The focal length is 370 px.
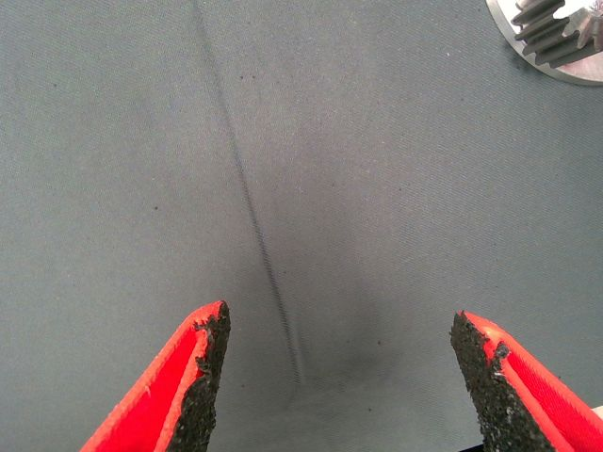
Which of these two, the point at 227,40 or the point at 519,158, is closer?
the point at 227,40

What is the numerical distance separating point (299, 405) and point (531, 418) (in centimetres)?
14.5

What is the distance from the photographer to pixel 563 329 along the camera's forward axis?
20.2 centimetres

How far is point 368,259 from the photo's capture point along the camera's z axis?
18.5 centimetres

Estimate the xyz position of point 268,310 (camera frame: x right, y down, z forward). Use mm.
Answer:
(-20, 40, 182)

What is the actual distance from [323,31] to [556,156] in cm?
13.5

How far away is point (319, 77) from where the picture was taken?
0.170 m

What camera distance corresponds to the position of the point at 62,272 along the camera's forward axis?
170 millimetres

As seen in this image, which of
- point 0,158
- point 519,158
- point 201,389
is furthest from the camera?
point 519,158

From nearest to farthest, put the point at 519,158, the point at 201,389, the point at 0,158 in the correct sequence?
the point at 201,389
the point at 0,158
the point at 519,158

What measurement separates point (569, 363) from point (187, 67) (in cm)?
25.5

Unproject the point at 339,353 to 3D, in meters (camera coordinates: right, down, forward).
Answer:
(0.016, 0.064, 0.190)

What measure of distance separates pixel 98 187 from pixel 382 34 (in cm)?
15.0

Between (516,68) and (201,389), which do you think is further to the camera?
(516,68)

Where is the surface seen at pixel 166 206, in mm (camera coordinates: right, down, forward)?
(-66, -11, 171)

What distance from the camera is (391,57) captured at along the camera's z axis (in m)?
0.172

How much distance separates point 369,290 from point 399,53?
0.382 feet

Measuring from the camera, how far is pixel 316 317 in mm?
186

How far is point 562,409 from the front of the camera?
0.066 m

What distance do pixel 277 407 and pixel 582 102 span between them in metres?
0.223

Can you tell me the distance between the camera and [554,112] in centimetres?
18.5

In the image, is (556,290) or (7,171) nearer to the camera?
(7,171)

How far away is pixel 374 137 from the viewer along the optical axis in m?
0.177
